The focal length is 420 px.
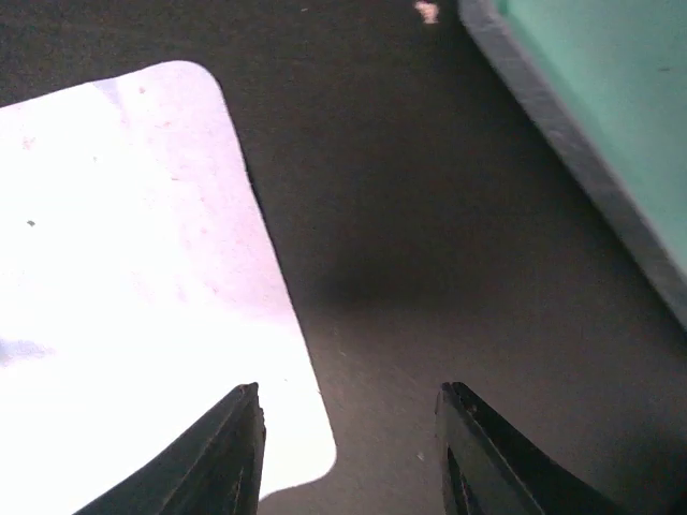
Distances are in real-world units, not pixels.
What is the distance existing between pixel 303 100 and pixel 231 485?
0.093 meters

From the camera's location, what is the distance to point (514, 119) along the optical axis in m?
0.120

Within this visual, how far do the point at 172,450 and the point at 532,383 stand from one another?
11.9 centimetres

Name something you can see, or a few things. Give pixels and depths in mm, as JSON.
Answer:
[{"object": "pale blue-green case", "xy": [601, 97], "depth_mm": 119}]

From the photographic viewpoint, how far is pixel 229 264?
12.2 centimetres

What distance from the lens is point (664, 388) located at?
0.472ft

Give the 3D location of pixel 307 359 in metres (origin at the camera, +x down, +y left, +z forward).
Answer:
(0.032, 0.010, 0.131)

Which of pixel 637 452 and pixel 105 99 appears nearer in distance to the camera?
pixel 105 99

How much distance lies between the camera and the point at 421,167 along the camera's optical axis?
0.396 ft

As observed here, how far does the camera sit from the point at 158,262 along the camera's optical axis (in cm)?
12.1

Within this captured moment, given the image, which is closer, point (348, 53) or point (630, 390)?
point (348, 53)

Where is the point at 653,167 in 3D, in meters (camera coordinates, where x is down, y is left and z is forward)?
(-0.027, -0.094, 0.125)

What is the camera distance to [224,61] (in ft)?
0.362

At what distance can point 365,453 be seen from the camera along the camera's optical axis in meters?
0.140

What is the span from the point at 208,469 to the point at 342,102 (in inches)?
3.69

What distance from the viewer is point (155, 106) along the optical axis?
111 millimetres

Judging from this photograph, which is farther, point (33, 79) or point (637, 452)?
point (637, 452)

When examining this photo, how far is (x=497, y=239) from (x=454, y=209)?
1.7 cm
